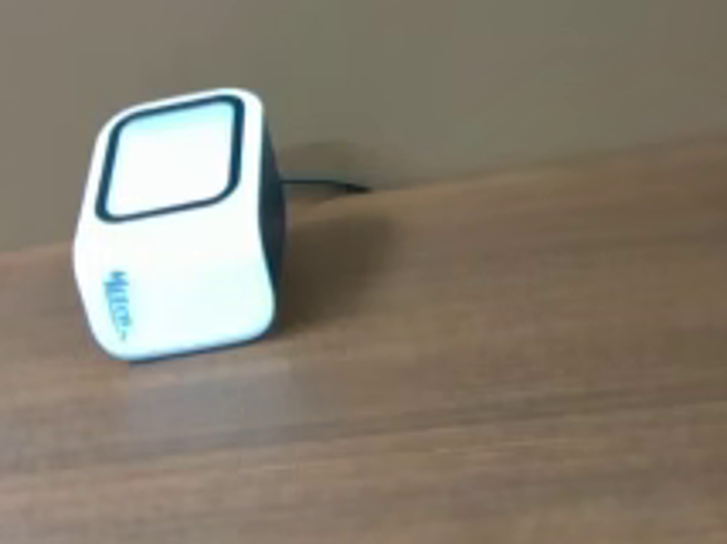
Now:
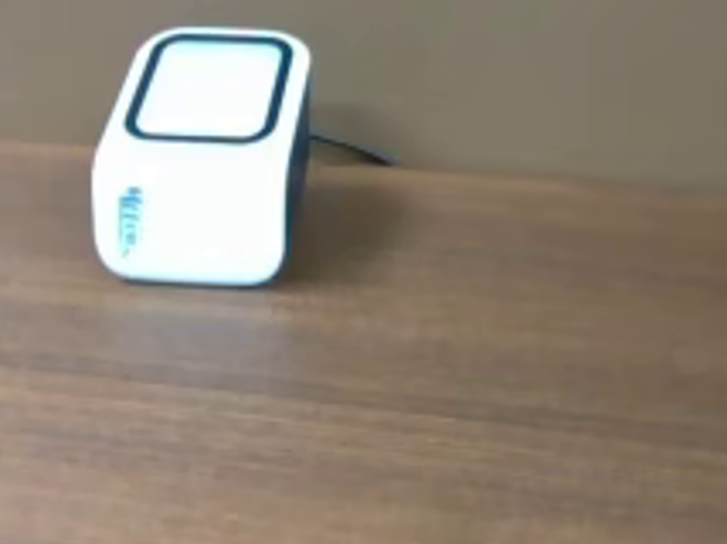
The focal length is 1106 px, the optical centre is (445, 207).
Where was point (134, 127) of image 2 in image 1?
[105, 213]
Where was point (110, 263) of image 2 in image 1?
[111, 349]
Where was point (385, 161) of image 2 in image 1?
[364, 188]
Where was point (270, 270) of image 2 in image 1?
[264, 321]
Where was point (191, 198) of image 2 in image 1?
[174, 268]
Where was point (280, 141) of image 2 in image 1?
[246, 193]
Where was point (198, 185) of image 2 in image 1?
[177, 254]
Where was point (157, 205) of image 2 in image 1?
[143, 283]
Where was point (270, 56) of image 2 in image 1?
[223, 113]
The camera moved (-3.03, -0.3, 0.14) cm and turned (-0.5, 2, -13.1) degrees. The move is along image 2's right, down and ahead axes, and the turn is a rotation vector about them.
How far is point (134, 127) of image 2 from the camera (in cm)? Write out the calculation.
In image 1: (105, 213)
Lens distortion: small
With the camera's turn undone = (105, 213) rotated by (0.5, -2, 13.1) degrees = (71, 121)
Disparity in x = 71 − 134 = -63 px
Pixels from centre = 71 − 445 = -374 px
Depth = (focal length × move right − pixels from centre × move ahead) ÷ disparity = (1106 × (-3.03) − (-374) × 0.14) ÷ (-63) = (-3351.18 − (-52.36)) ÷ (-63) = -3298.82 ÷ (-63) = 52.4 cm
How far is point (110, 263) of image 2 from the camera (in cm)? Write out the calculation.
In image 1: (111, 349)
Lens distortion: small
With the camera's turn undone = (111, 349) rotated by (0.5, -2, 13.1) degrees = (46, 256)
Disparity in x = 46 − 110 = -64 px
Pixels from centre = 46 − 445 = -399 px
Depth = (focal length × move right − pixels from centre × move ahead) ÷ disparity = (1106 × (-3.03) − (-399) × 0.14) ÷ (-64) = (-3351.18 − (-55.86)) ÷ (-64) = -3295.32 ÷ (-64) = 51.5 cm
